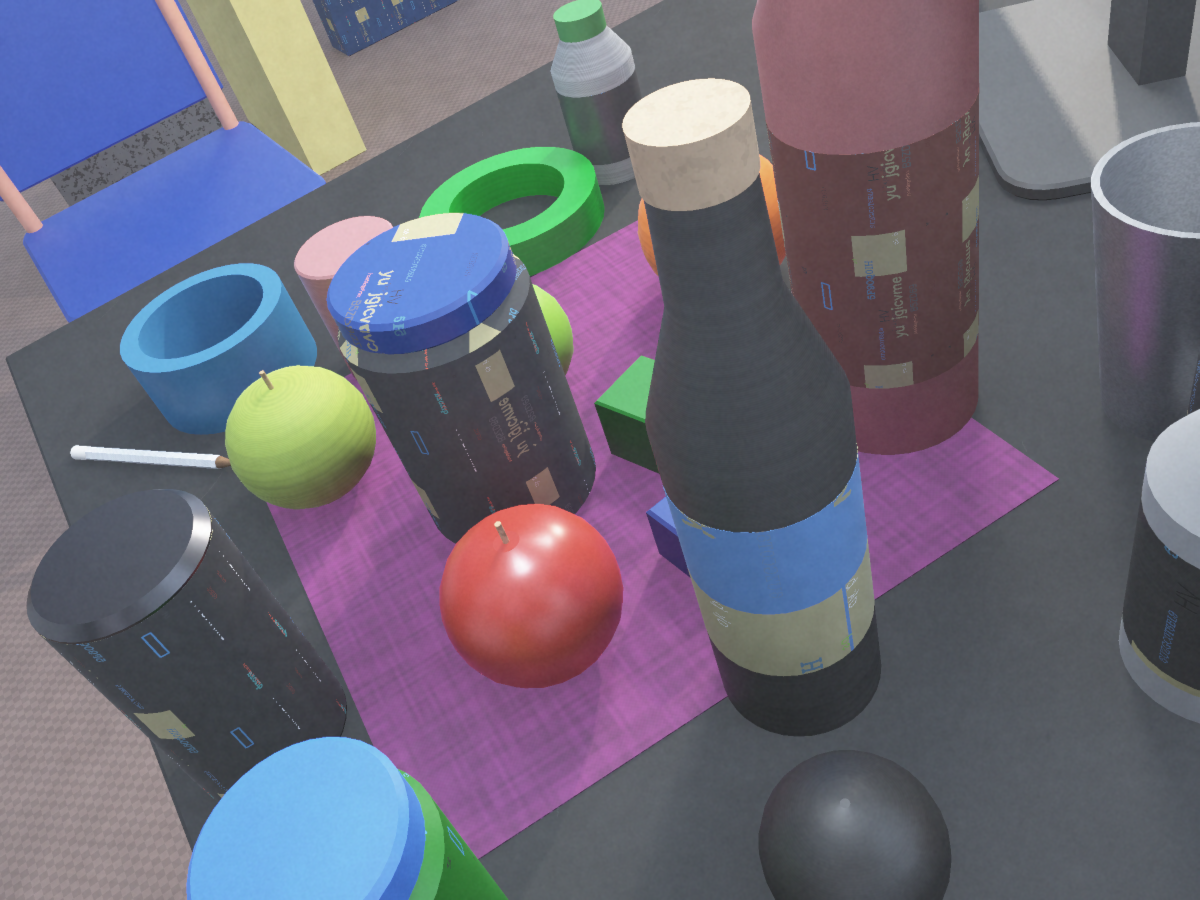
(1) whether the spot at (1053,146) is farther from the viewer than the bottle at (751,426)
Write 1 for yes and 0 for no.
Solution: 1
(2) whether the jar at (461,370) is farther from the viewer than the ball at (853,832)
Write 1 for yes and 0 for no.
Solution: 1
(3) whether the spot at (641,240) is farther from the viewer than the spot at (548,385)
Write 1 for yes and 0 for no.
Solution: 1
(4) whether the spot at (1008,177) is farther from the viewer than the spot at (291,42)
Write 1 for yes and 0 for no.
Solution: 0
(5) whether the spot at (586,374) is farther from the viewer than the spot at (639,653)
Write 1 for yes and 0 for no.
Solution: 1
